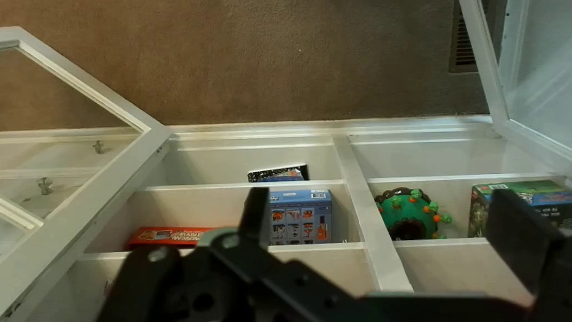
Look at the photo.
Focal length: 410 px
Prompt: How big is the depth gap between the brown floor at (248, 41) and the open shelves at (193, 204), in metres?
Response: 0.219 m

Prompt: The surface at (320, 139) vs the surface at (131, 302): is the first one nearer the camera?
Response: Nope

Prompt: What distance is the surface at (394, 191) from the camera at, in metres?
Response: 0.954 m

